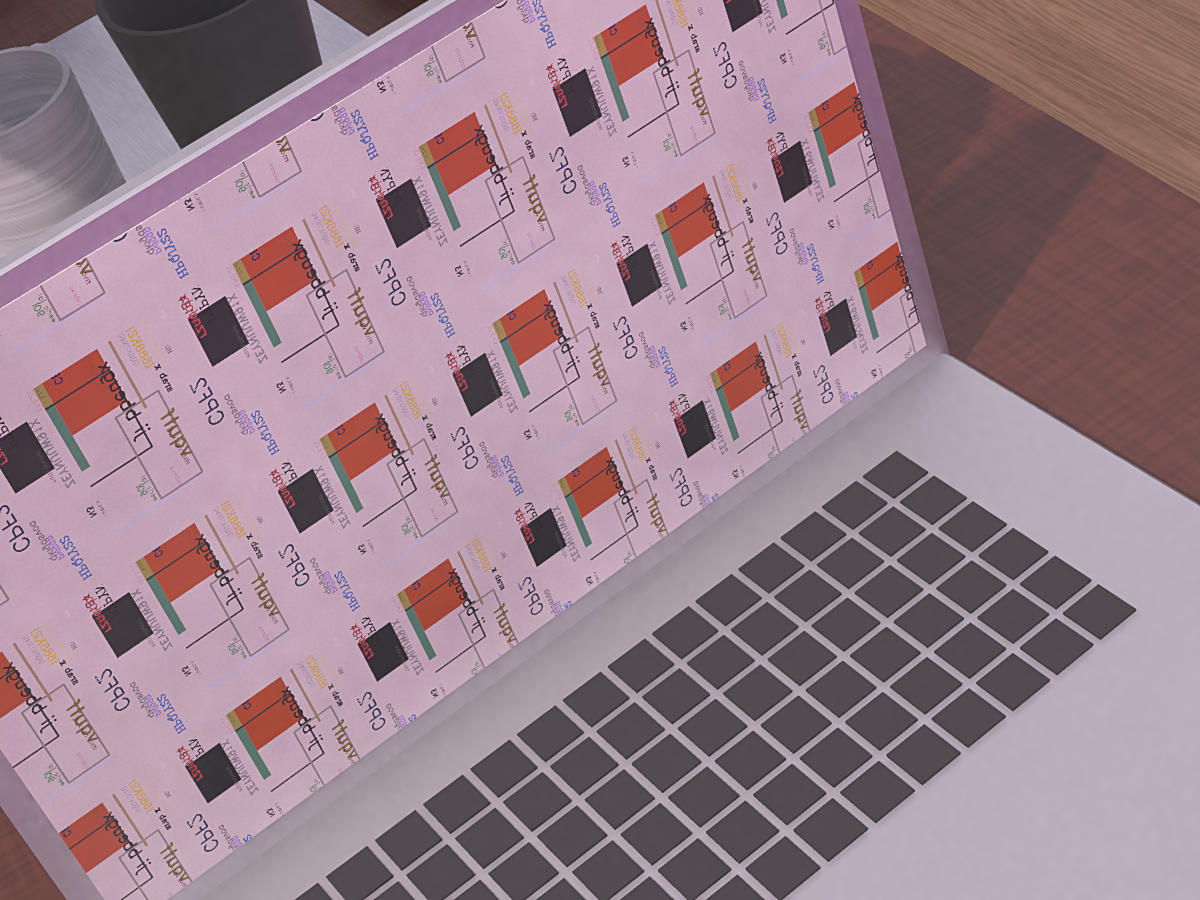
What's the depth to pixel (x=1019, y=409)?
Answer:
Around 0.746 meters
what is distance of pixel (x=144, y=351) to the camera
Answer:
Around 0.593 meters
How far off is pixel (x=167, y=10) from pixel (x=92, y=25)?
Answer:
Around 0.206 meters
